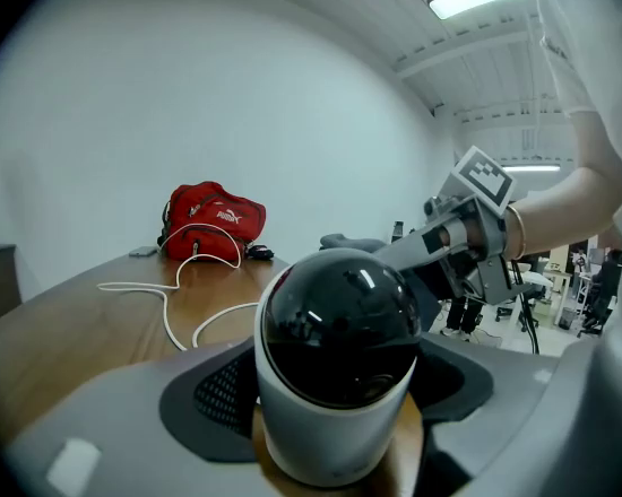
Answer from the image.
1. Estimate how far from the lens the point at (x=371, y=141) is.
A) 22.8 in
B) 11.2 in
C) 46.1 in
C)
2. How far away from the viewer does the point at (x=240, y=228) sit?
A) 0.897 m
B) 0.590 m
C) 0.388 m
B)
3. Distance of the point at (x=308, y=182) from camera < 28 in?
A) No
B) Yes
A)
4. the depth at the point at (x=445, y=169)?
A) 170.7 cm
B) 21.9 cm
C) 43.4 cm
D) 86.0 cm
A)
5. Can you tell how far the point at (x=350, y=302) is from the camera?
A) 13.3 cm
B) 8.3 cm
B)
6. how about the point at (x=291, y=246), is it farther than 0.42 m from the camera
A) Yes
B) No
A)
